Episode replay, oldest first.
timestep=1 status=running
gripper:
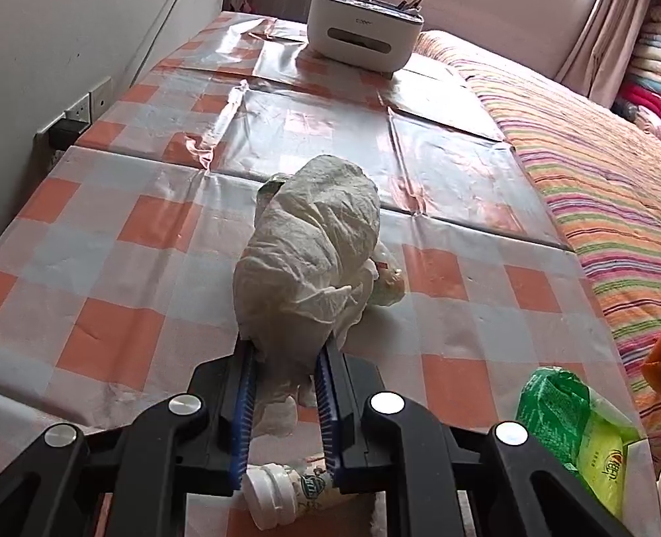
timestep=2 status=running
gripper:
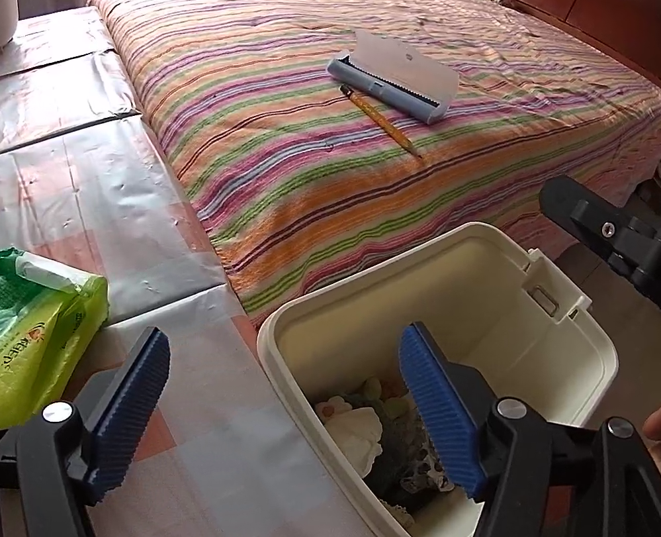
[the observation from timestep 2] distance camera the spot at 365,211 Depth: 33.4 centimetres.
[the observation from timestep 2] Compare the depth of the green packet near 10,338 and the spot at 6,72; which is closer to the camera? That would be the green packet near 10,338.
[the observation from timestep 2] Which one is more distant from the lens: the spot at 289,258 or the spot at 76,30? The spot at 76,30 is deeper.
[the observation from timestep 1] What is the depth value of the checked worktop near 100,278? 24.1 centimetres, roughly.
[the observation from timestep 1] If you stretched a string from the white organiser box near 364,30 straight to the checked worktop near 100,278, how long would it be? Looks like 58.4 centimetres.
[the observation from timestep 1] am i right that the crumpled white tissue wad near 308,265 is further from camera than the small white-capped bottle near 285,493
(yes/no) No.
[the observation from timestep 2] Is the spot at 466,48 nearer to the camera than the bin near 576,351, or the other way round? The bin near 576,351 sits closer.
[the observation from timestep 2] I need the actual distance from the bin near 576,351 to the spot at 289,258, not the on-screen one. They're about 23.6 centimetres apart.
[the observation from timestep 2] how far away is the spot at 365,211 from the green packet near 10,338 I get 27.2 centimetres.
